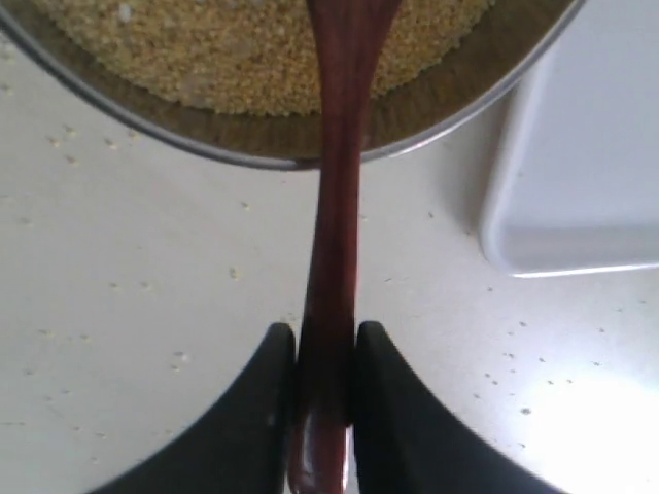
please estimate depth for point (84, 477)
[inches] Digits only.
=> 9.3
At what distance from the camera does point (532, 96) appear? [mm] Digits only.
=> 196
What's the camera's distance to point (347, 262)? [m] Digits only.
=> 0.109
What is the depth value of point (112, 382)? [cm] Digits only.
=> 21.4
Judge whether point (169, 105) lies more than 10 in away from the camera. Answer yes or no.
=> No.
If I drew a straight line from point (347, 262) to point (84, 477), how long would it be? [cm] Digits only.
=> 20.4
